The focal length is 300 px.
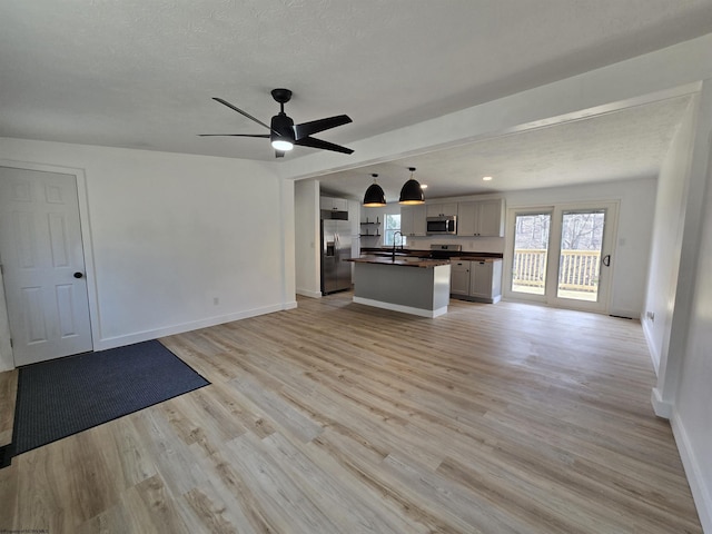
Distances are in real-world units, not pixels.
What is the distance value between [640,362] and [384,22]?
4.16m

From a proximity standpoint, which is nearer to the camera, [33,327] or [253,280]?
[33,327]

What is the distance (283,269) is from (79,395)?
10.2ft

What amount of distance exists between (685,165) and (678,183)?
478mm

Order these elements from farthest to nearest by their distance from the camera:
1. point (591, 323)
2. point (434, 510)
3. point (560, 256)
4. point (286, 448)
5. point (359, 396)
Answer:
point (560, 256), point (591, 323), point (359, 396), point (286, 448), point (434, 510)

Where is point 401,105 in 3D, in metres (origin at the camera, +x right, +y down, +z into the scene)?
(0.39, -1.41, 2.57)

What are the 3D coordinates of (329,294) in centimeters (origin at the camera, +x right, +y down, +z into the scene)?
(-60, 62, 675)

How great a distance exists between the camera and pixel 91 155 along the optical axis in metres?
3.39

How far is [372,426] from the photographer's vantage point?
2.15 metres

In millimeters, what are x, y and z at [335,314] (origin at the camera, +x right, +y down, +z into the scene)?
(-356, 817, 5098)

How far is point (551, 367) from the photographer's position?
3092mm

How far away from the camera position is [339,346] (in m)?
3.66

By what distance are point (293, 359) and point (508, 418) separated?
83.9 inches

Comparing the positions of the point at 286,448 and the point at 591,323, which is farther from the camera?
the point at 591,323

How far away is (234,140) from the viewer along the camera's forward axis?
3.51 meters

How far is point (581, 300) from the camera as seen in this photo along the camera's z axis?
222 inches

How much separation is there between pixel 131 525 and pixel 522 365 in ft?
11.0

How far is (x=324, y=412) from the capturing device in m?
2.32

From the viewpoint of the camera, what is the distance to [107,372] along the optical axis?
301 cm

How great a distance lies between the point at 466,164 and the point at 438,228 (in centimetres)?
298

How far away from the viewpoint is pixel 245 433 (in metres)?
2.08

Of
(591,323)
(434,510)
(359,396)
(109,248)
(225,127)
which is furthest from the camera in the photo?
(591,323)

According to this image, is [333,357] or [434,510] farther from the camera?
[333,357]
